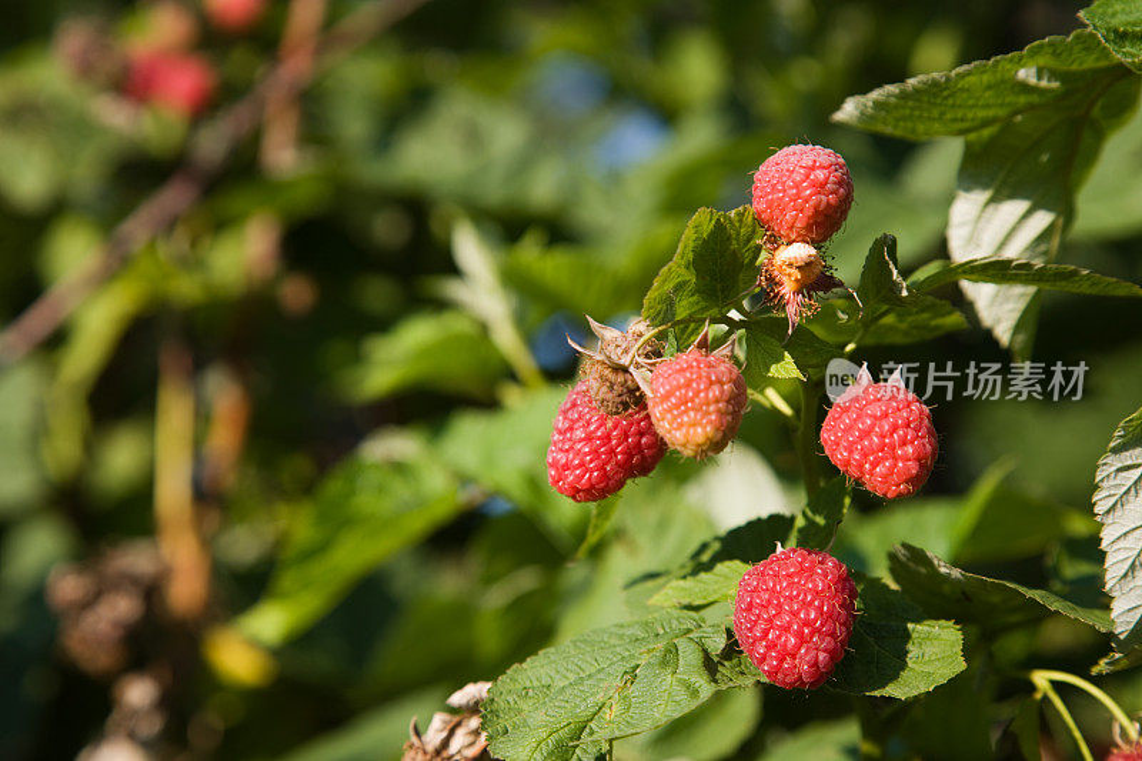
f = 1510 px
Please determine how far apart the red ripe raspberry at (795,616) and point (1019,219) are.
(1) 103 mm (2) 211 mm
1
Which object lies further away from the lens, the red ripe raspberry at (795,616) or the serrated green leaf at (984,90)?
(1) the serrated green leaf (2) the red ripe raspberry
1
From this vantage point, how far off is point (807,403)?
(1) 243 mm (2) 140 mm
1
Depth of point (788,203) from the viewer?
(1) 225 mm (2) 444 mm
1
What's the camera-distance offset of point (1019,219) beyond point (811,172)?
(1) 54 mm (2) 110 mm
1
